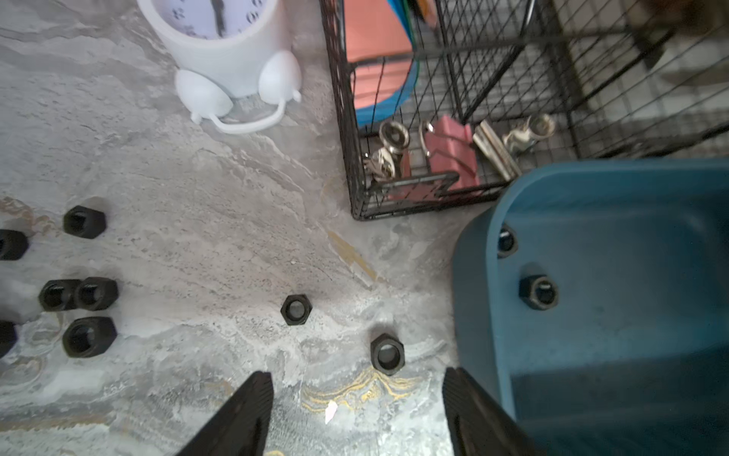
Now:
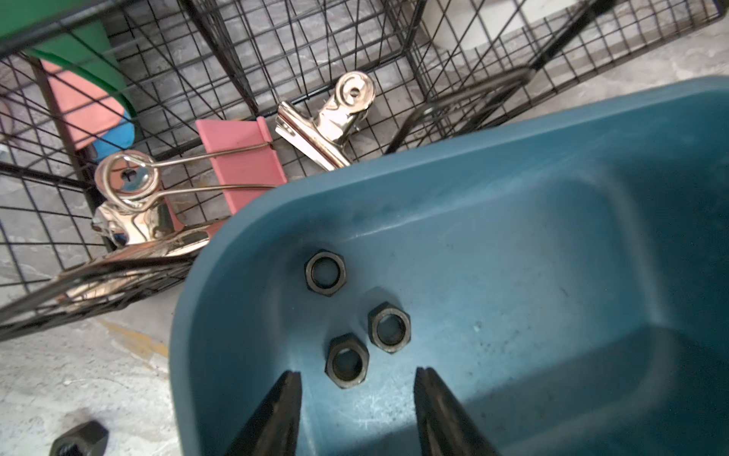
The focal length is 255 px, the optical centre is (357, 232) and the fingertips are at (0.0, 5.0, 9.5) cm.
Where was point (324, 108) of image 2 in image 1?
[514, 131]
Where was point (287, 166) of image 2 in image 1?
[476, 162]
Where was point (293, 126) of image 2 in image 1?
[487, 137]
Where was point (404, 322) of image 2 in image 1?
[554, 290]
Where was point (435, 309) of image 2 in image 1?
[570, 289]
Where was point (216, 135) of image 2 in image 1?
[451, 127]
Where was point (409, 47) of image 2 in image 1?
[573, 109]
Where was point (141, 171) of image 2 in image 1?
[401, 134]
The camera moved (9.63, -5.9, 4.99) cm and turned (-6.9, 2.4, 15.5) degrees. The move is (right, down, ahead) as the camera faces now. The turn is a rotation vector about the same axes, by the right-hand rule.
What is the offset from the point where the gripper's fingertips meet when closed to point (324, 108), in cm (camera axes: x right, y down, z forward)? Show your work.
Match in image 1: (514, 131)
Lens distortion: small
With the camera's turn undone = (514, 131) rotated by (6.9, -2.4, -15.5) degrees = (472, 57)
Parallax in x = 472 − 324 = 148 px
Pixels from centre = 472 − 357 = 115 px
Depth = (focal length × move right − pixels from centre × move ahead) ÷ parallax = (255 × 9.63 − 115 × 4.99) ÷ 148 = (2455.65 − 573.85) ÷ 148 = 1881.8 ÷ 148 = 12.7 cm
Right of the camera ≈ -1.7 cm
Down from the camera ≈ -5.8 cm
From the fingertips = (right, down, depth) − fingertips = (-1.7, -5.8, 12.7) − (0.0, 5.0, 9.5) = (-1.7, -10.8, 3.2) cm
Between the fingers? no
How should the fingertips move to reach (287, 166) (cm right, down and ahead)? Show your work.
Match in image 1: (476, 162)
Lens distortion: small
With the camera's turn undone = (476, 162) rotated by (6.9, -2.4, -15.5) degrees = (441, 100)
Parallax in x = 441 − 287 = 154 px
Pixels from centre = 441 − 357 = 84 px
Depth = (focal length × move right − pixels from centre × move ahead) ÷ parallax = (255 × 9.63 − 84 × 4.99) ÷ 154 = (2455.65 − 419.16) ÷ 154 = 2036.49 ÷ 154 = 13.2 cm
Right of the camera ≈ -3.6 cm
Down from the camera ≈ -3.2 cm
From the fingertips = (right, down, depth) − fingertips = (-3.6, -3.2, 13.2) − (0.0, 5.0, 9.5) = (-3.6, -8.2, 3.7) cm
Between the fingers? no
